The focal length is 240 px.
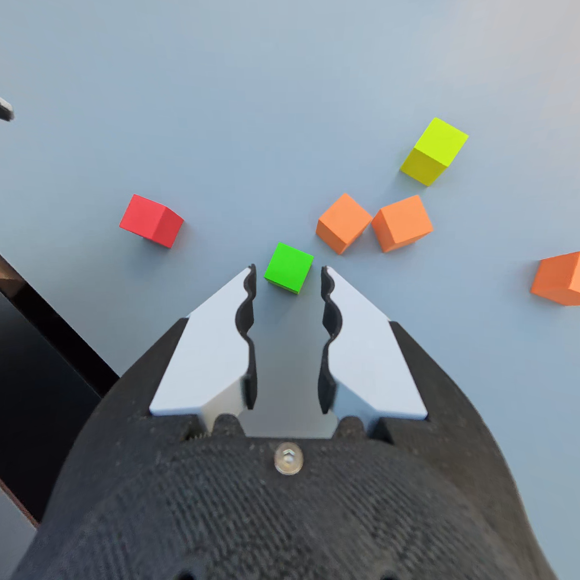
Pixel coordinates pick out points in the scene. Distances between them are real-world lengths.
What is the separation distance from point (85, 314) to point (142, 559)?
0.202 metres

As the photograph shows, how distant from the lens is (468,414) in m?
0.062

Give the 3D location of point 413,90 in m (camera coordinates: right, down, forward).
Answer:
(0.096, -0.156, 0.190)

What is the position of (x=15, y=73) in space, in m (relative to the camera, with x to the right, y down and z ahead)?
(-0.237, -0.187, 0.210)

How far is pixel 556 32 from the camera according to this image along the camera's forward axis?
18.7cm

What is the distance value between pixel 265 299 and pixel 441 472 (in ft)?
0.470

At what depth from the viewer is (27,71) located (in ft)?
0.688

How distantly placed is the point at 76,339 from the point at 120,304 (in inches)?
1.81

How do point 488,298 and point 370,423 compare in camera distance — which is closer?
point 370,423

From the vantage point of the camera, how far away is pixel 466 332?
17.2cm

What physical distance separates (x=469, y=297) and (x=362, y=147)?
13.7 centimetres

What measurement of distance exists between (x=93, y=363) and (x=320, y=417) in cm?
17.7

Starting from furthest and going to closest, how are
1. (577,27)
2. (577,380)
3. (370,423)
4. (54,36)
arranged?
(54,36) > (577,27) > (577,380) > (370,423)

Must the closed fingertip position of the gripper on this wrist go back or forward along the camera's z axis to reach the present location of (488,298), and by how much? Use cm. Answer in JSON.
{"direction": "forward", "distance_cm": 2.0}

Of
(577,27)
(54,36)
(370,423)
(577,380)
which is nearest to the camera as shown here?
(370,423)

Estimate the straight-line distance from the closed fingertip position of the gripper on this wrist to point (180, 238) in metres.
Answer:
0.096

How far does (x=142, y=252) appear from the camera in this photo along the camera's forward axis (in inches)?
7.48

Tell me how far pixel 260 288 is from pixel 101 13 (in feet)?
0.918

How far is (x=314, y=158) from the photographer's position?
19.0cm

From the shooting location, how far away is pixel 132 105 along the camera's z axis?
20.2cm

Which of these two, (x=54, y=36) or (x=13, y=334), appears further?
(x=54, y=36)

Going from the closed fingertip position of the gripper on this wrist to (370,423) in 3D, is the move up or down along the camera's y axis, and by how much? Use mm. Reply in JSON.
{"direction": "down", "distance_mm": 50}

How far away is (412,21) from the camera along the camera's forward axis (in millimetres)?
195

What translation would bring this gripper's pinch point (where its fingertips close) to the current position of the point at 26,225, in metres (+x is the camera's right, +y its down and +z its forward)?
(-0.213, -0.038, 0.044)

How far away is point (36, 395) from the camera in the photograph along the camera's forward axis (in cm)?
18.4

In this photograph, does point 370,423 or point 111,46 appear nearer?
point 370,423

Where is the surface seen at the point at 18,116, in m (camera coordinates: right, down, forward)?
(-0.230, -0.147, 0.206)
